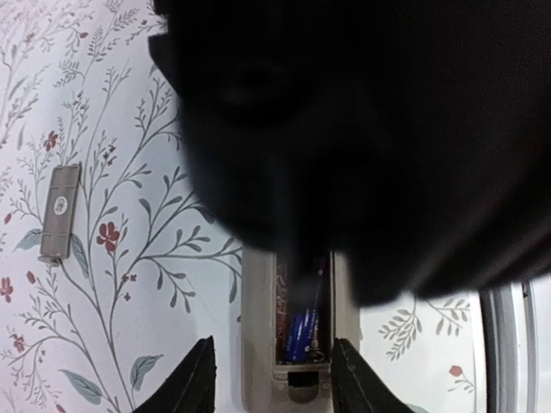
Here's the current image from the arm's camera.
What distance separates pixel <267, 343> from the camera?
Its depth is about 106mm.
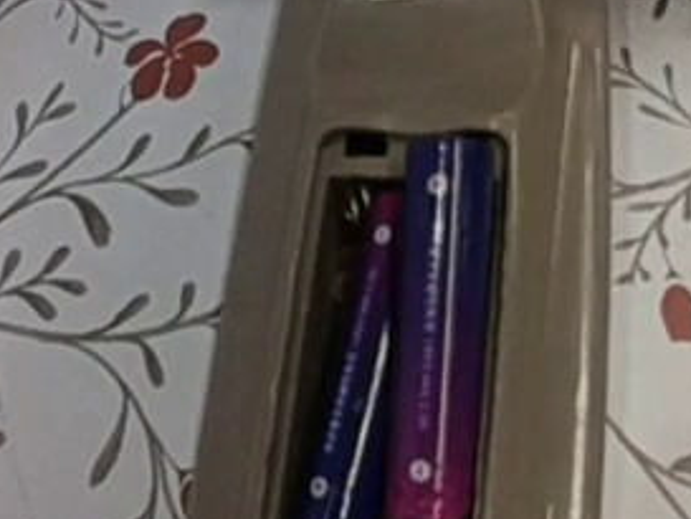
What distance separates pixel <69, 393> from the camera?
Its depth is about 126mm.
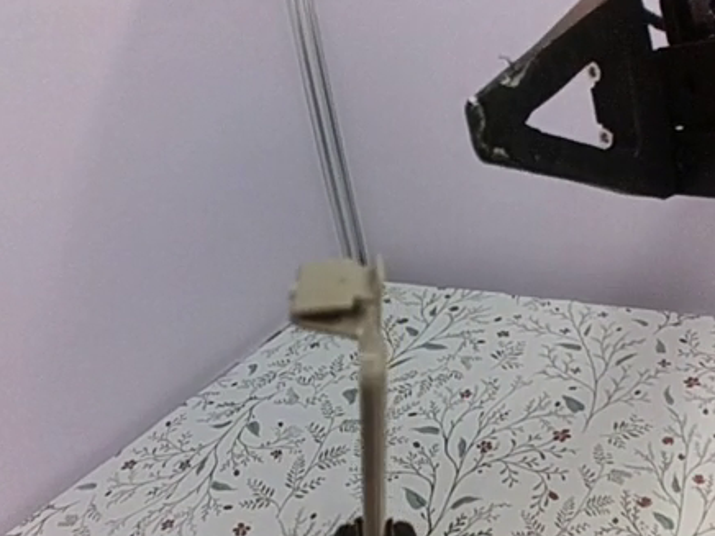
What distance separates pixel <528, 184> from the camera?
Its depth is about 764mm.
